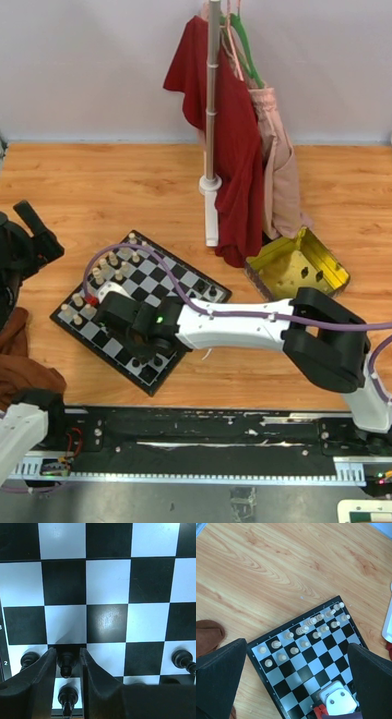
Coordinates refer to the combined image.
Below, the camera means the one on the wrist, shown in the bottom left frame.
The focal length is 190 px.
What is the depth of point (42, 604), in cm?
14.2
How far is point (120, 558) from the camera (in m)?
0.132
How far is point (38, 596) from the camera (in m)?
0.140
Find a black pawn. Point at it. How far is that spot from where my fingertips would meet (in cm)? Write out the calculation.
Where the fingertips would meet: at (67, 652), depth ≈ 14.9 cm
Black pawn: at (65, 664), depth ≈ 14.8 cm
Forward = object depth - fingertip depth = 14.8 - 14.9 = -0.1 cm
Right of the fingertips ≈ -0.2 cm
Down from the fingertips ≈ 0.9 cm
Total distance = sqrt(forward^2 + right^2 + down^2) = sqrt((-0.1)^2 + (-0.2)^2 + 0.9^2) = 0.9 cm
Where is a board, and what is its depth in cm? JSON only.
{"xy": [150, 579], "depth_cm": 13.7}
